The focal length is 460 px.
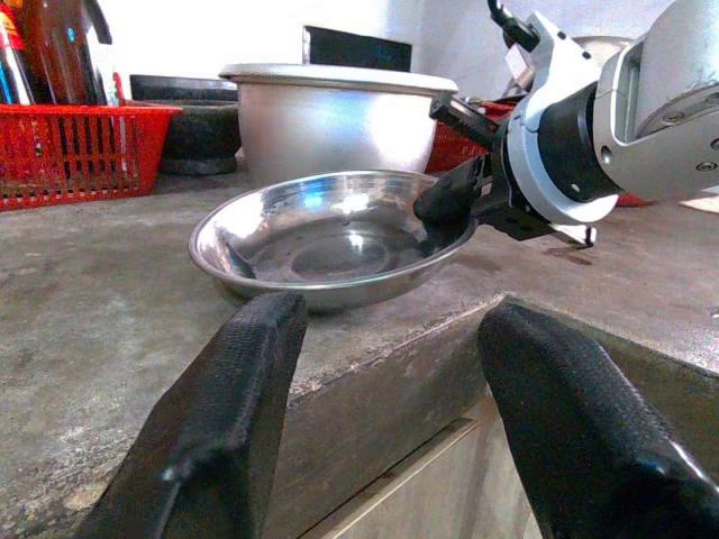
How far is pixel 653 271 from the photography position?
33.3 cm

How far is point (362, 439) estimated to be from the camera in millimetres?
217

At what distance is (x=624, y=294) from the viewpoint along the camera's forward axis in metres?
0.285

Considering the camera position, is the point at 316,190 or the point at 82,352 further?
the point at 316,190

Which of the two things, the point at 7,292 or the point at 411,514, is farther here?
the point at 411,514

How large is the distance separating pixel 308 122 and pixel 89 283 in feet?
0.749

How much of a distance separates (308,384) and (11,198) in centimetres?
35.7

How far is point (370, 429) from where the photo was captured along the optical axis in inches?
8.59

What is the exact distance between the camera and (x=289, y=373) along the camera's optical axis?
0.089 meters

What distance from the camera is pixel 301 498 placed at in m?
0.198

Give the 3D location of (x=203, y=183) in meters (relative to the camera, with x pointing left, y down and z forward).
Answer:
(0.184, -0.107, 0.527)

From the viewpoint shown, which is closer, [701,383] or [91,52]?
[701,383]

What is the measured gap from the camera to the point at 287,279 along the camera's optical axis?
0.278 metres

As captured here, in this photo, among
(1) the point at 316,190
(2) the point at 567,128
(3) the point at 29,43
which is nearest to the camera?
(2) the point at 567,128

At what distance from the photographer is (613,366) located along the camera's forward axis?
0.070 meters

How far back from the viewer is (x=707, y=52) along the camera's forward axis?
137 millimetres

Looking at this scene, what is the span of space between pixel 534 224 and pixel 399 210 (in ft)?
0.368

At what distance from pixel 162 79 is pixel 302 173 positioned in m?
0.362

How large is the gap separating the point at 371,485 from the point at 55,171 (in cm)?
37.6

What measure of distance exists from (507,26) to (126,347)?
0.774 ft

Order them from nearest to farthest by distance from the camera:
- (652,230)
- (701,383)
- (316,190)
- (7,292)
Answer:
(701,383)
(7,292)
(316,190)
(652,230)

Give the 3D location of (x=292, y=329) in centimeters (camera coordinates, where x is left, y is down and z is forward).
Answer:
(1.4, 1.1, 9.1)

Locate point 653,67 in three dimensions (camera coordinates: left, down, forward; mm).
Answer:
(-103, -73, 154)
